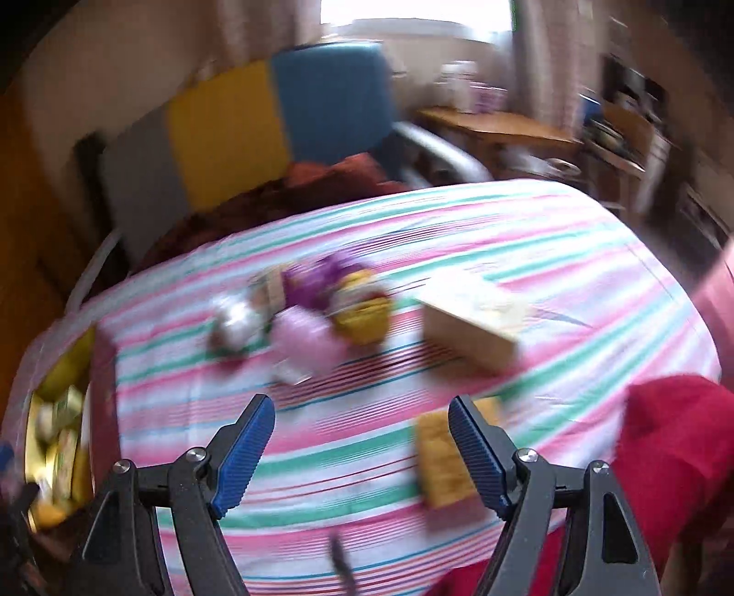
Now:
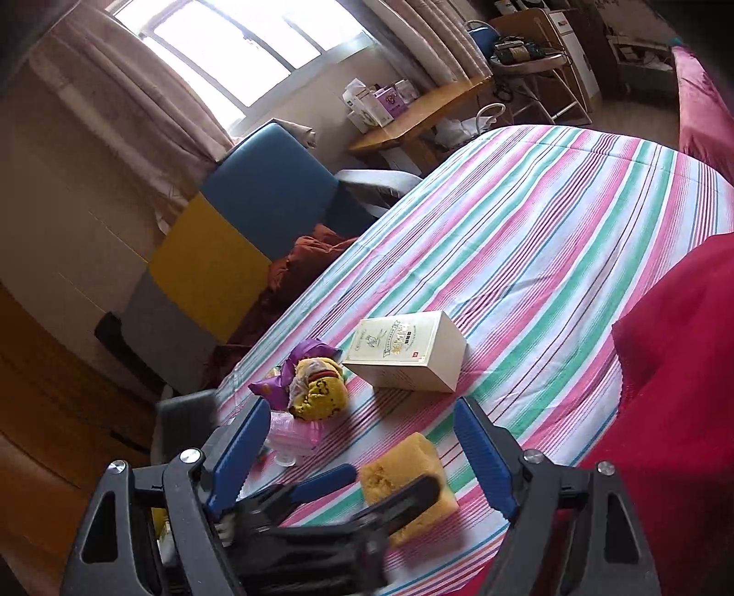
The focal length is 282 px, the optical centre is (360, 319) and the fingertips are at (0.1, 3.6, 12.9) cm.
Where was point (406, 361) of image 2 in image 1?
[495, 328]
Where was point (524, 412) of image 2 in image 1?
[554, 416]
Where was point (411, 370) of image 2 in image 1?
[490, 339]
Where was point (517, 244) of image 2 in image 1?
[570, 287]
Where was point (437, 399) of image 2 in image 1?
[482, 374]
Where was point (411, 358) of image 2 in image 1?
[502, 328]
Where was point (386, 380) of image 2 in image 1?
[446, 335]
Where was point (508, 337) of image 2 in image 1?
[551, 352]
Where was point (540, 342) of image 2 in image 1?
[575, 369]
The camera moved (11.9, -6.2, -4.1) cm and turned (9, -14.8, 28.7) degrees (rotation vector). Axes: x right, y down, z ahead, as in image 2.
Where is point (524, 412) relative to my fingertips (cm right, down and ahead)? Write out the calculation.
Same point in image 1: (554, 416)
Lens distortion: too large to triangulate
Depth ≈ 17.5 cm
Right of the camera ≈ 12.1 cm
Down from the camera ≈ 6.9 cm
From the fingertips = (right, down, depth) - fingertips = (12.1, 6.9, 17.5) - (0.1, 3.6, 12.9) = (12.0, 3.3, 4.6) cm
Between the fingers? no
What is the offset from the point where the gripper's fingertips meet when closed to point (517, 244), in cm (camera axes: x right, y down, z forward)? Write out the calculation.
Same point in image 1: (570, 287)
Lens distortion: too large to triangulate
Depth ≈ 26.9 cm
Right of the camera ≈ 17.3 cm
Down from the camera ≈ -8.3 cm
From the fingertips = (right, down, depth) - fingertips = (17.3, -8.3, 26.9) - (0.1, 3.6, 12.9) = (17.2, -11.9, 14.0) cm
Between the fingers? no
